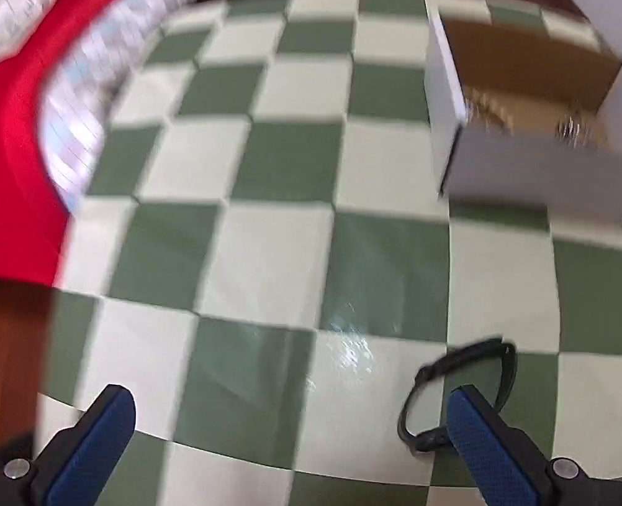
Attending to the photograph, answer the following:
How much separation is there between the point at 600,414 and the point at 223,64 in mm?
415

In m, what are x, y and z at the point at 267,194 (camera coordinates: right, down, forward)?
(-0.030, -0.040, 0.257)

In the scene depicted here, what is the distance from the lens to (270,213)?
250 millimetres

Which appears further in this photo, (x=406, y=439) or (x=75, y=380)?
(x=75, y=380)

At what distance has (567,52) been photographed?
0.735ft

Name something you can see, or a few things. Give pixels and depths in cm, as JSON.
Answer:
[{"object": "cardboard box", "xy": [552, 165], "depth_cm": 19.3}, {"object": "checked table", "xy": [273, 203], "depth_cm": 25.3}]

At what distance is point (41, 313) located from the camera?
2.392 feet

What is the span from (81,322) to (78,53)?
1.073ft

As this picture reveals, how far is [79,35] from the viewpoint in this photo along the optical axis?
349 mm

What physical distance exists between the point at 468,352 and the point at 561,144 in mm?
129

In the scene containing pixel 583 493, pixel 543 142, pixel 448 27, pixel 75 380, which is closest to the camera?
pixel 583 493

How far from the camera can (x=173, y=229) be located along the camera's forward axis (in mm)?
253

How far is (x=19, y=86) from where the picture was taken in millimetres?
293

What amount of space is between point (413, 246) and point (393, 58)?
0.616ft

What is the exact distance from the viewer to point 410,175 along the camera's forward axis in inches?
9.93

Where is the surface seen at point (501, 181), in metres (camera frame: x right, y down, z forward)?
(0.121, -0.046, 0.217)

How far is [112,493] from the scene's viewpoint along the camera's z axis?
18.0 cm

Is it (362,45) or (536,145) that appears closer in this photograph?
(536,145)
